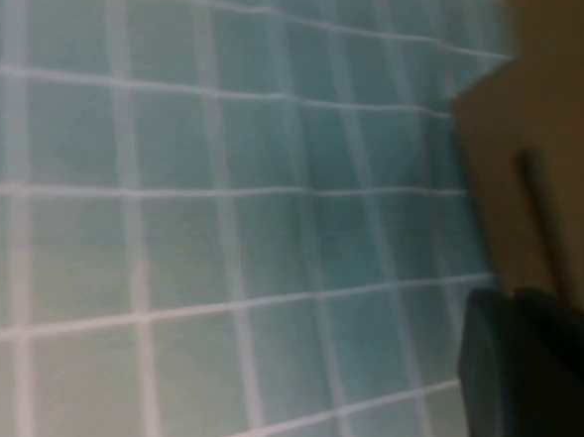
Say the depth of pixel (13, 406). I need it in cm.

18 cm.

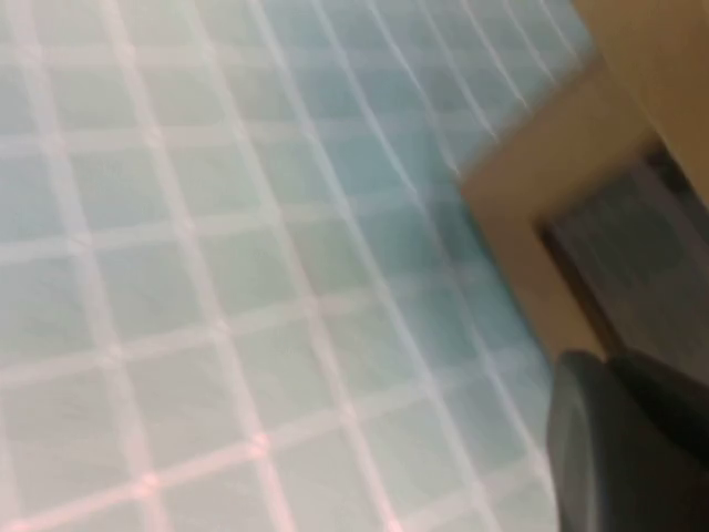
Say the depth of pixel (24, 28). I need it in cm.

28 cm.

